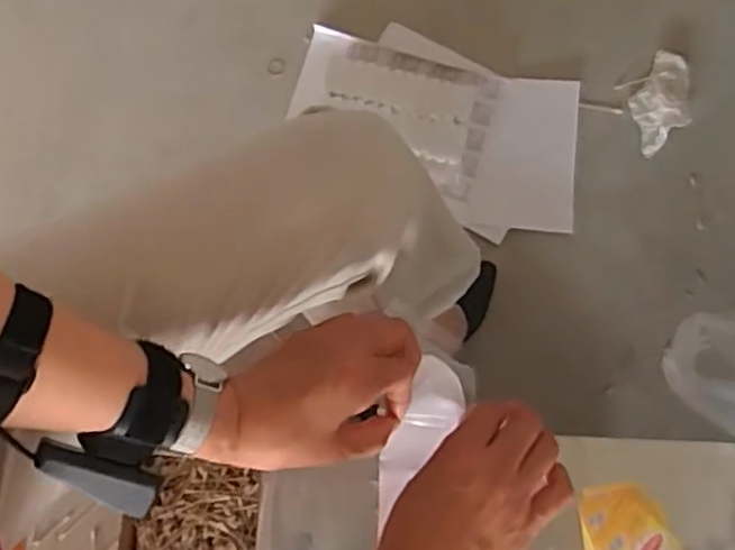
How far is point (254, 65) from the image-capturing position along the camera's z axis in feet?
3.521

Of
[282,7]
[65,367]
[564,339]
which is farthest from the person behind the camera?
[282,7]

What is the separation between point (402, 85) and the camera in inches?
38.38

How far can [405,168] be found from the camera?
513 millimetres

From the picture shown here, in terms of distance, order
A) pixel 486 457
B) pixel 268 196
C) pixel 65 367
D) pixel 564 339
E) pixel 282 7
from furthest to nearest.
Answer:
pixel 282 7, pixel 564 339, pixel 268 196, pixel 486 457, pixel 65 367

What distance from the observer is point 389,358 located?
47.8 cm

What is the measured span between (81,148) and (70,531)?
0.512m

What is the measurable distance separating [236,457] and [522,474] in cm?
16.9

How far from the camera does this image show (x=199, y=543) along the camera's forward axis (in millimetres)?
907

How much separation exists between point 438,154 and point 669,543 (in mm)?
584

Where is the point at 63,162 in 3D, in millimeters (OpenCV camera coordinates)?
(-423, -157, 1036)

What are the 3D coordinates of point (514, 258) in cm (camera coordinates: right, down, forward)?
(19.7, -2.2, 100.3)

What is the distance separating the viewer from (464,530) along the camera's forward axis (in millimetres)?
420

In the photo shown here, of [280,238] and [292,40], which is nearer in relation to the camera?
[280,238]

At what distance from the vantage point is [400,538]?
1.391 ft

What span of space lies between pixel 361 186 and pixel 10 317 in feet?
0.767

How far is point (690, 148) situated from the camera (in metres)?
1.043

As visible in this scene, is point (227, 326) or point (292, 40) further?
point (292, 40)

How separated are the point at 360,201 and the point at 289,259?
0.204 feet

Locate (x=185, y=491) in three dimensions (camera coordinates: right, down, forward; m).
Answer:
(-0.227, 0.270, 0.930)

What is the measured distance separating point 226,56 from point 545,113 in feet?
1.538

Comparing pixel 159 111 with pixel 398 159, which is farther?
pixel 159 111

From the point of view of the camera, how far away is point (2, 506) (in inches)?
18.69
